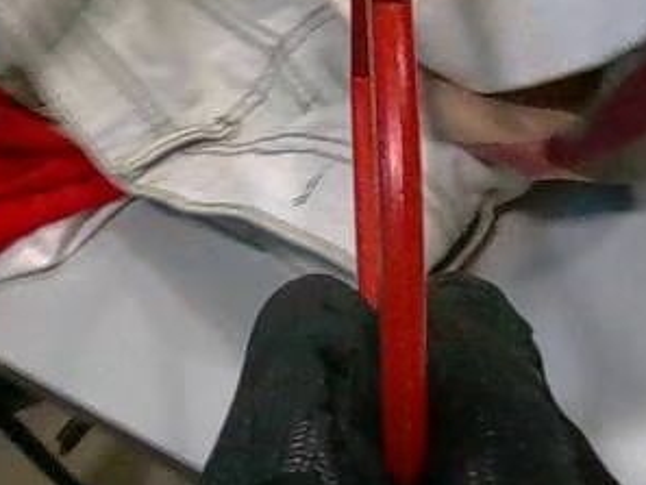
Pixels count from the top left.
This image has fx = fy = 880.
Camera distance of point 444,66, in m? Leave out the unit.
Answer: 0.234
Camera distance of point 568,327, in m? Leave out the unit.
Answer: 0.242
Camera distance of point 612,177, in m? Leave out the unit.
Answer: 0.254
Camera distance of point 135,253, in m? Leave out the unit.
Answer: 0.350
Camera distance of point 494,101, in m? Leave out the unit.
Answer: 0.240
Camera distance of point 442,462, in m? Leave out the unit.
Answer: 0.065
